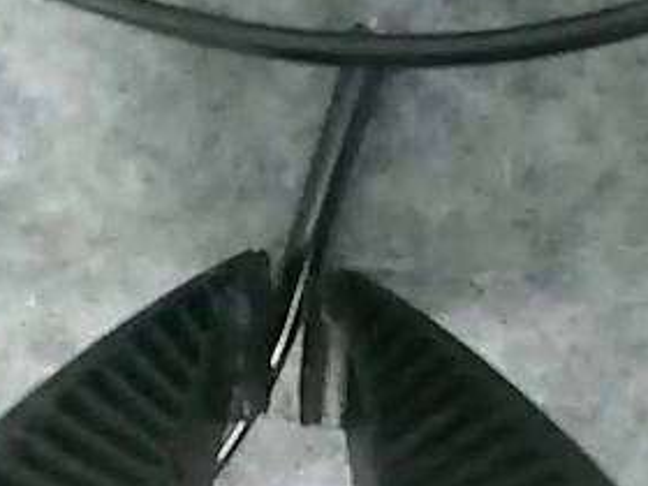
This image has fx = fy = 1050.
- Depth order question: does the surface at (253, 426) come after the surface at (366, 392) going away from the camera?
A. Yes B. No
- A.
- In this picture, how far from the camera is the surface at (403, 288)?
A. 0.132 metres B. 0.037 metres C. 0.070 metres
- A.
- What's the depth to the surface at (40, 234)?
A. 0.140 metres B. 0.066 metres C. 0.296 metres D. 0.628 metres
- A.
